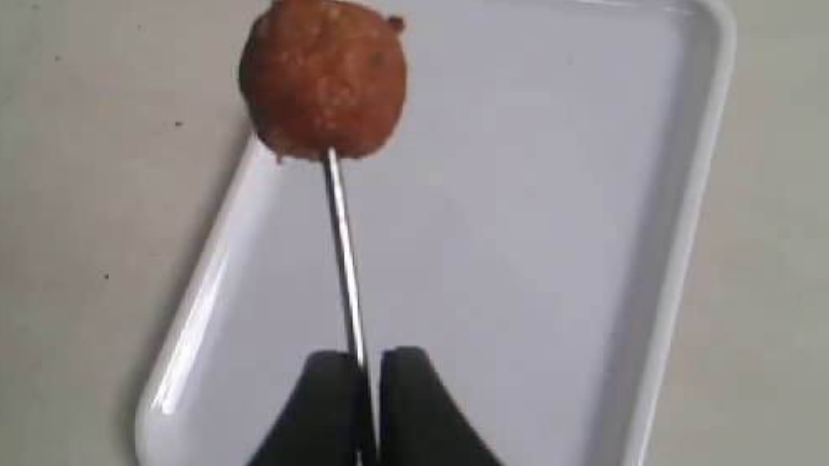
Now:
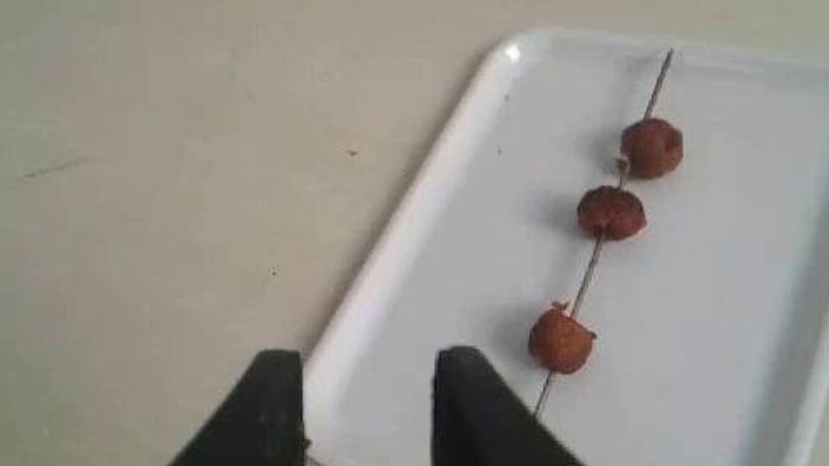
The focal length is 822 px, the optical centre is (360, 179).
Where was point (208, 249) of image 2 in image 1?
[34, 252]
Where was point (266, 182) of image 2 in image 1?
[89, 166]
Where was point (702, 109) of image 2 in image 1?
[536, 45]
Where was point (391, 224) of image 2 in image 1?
[224, 210]
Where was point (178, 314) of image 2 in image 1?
[11, 331]
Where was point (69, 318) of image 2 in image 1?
out of view
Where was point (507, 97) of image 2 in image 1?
hidden
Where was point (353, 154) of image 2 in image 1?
[179, 124]
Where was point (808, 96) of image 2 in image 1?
[642, 22]
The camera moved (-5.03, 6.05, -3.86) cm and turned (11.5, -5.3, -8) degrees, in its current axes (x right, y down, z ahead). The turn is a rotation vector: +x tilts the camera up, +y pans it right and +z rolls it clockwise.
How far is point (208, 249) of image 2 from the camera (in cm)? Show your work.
In image 1: (34, 252)
Lens distortion: small
Without the rotation = (34, 252) rotated by (-11.5, 5.3, 8) degrees = (92, 376)
Parallax in y = 376 - 249 = 127 px
Pixels from centre = 376 - 179 = 197 px
Depth = (focal length * move down - pixels from centre * move ahead) / parallax = (822 * 6.05 - 197 * (-3.86)) / 127 = (4973.1 - (-760.42)) / 127 = 5733.52 / 127 = 45.1 cm
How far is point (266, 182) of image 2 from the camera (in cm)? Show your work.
In image 1: (89, 166)
Lens distortion: small
Without the rotation = (89, 166) rotated by (-11.5, 5.3, 8) degrees = (161, 298)
Parallax in y = 298 - 182 = 116 px
Pixels from centre = 298 - 179 = 119 px
Depth = (focal length * move down - pixels from centre * move ahead) / parallax = (822 * 6.05 - 119 * (-3.86)) / 116 = (4973.1 - (-459.34)) / 116 = 5432.44 / 116 = 46.8 cm
